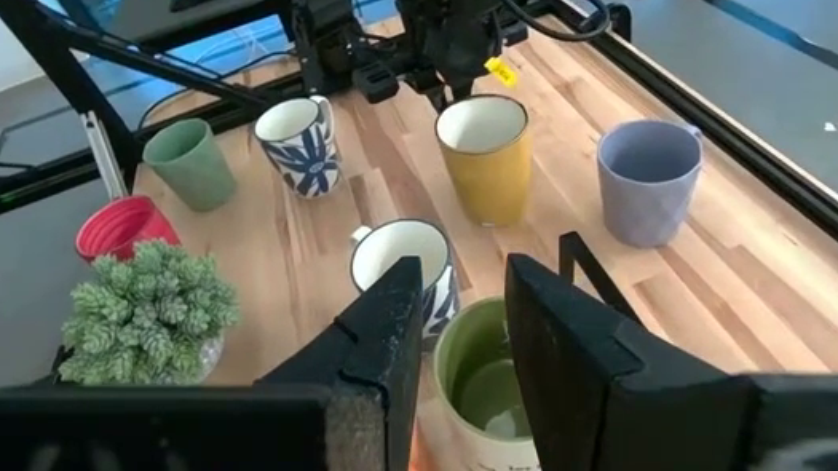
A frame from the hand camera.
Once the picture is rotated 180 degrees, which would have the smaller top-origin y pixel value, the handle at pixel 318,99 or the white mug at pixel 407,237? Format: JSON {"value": "the white mug"}
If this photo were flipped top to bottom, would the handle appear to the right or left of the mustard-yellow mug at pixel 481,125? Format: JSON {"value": "left"}
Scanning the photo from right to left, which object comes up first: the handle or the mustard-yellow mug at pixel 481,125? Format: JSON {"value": "the mustard-yellow mug"}
